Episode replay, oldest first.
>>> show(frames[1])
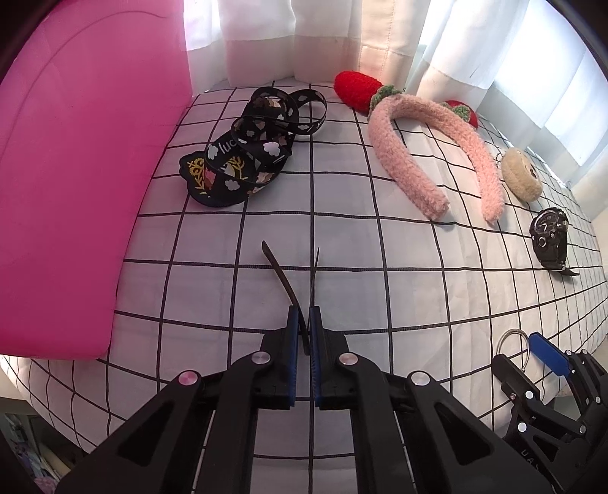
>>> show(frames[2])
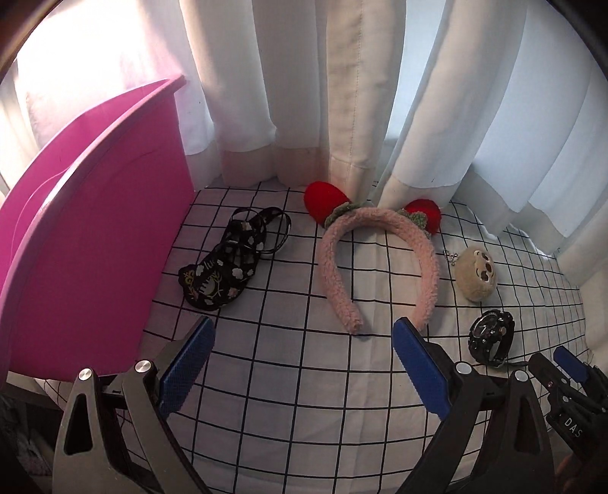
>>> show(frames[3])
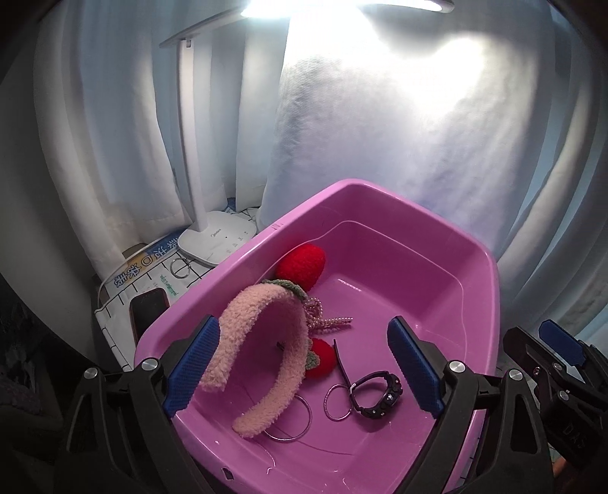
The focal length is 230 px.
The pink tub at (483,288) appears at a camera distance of 22.1 cm.
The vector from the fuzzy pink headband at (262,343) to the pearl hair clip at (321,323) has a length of 9.1 cm.
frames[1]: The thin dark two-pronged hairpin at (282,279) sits 13.8 cm from the camera.
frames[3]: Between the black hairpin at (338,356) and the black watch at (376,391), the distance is 8.0 cm.
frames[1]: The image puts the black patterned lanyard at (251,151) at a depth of 15.5 cm.
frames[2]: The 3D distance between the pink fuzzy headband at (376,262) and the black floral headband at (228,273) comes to 17.2 cm.
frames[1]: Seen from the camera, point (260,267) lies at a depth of 14.1 cm.
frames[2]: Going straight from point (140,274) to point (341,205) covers 24.1 cm.
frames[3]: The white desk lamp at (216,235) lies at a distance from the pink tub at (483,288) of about 47.0 cm.
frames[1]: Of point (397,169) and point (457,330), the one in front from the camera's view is point (457,330).
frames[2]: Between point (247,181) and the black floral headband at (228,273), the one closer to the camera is the black floral headband at (228,273).
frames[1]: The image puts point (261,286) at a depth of 13.7 cm.
